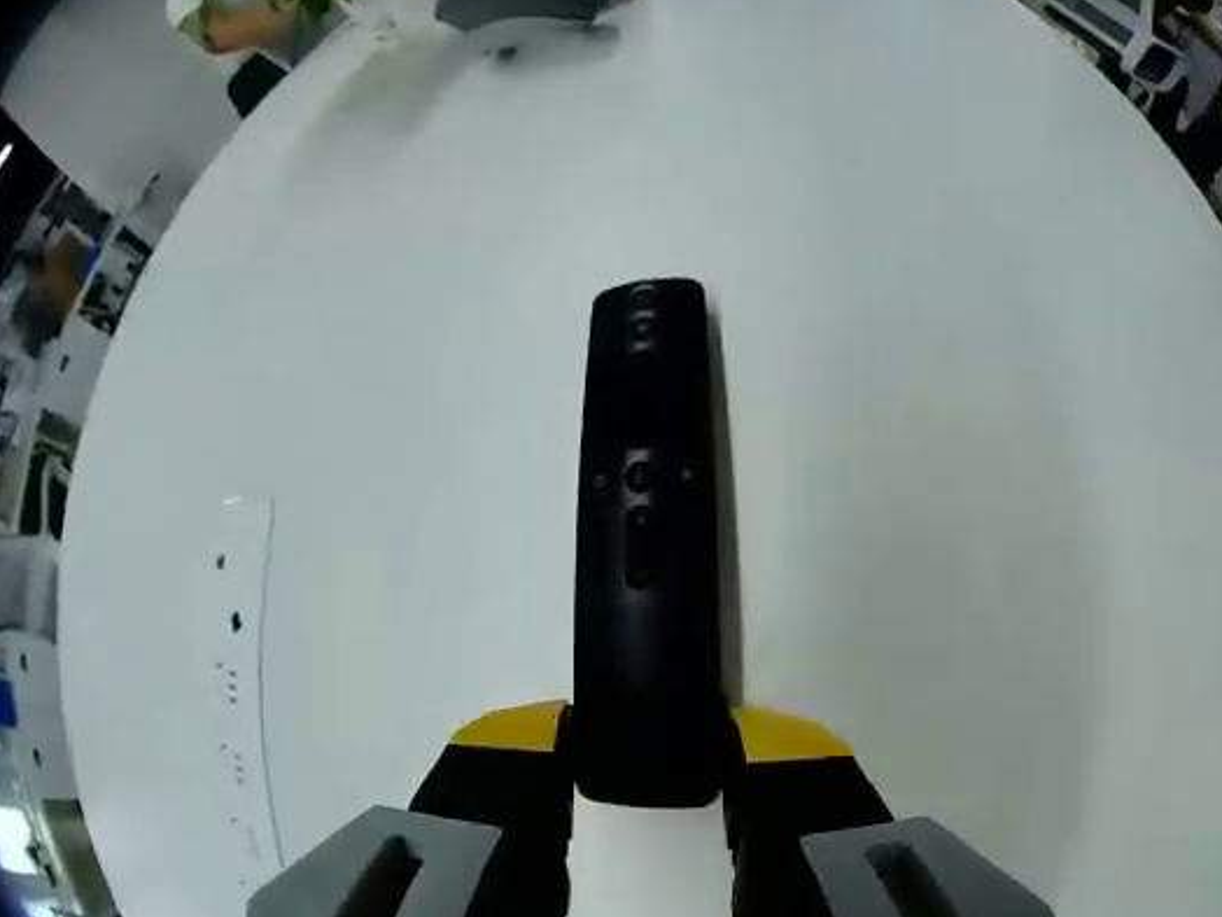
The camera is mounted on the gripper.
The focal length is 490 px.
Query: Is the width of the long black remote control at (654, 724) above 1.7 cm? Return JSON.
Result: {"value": true}
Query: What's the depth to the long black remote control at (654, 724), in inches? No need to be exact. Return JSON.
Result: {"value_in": 4}
